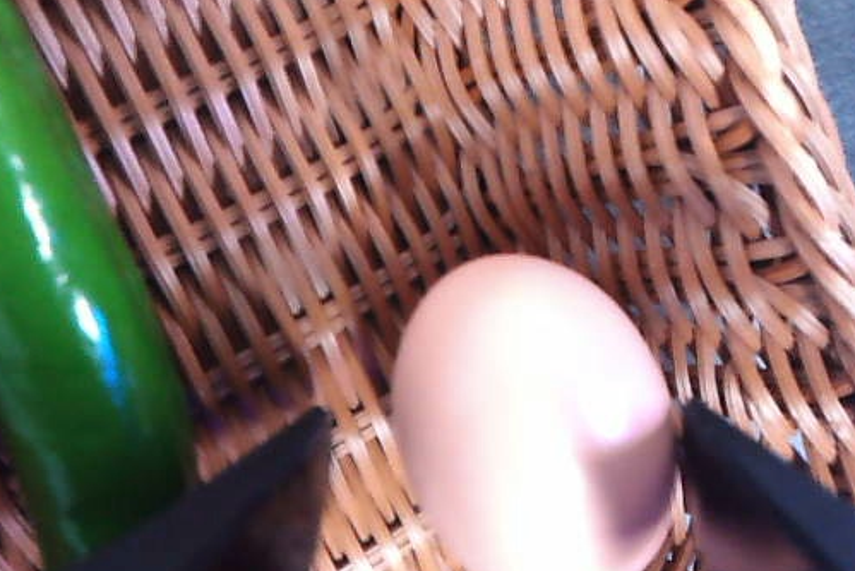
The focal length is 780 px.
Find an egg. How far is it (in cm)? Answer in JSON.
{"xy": [530, 426], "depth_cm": 11.2}
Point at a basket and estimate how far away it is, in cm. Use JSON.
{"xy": [633, 83], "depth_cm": 11.7}
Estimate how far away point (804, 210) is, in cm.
11.1
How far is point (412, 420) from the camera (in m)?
0.120
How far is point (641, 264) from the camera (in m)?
0.132
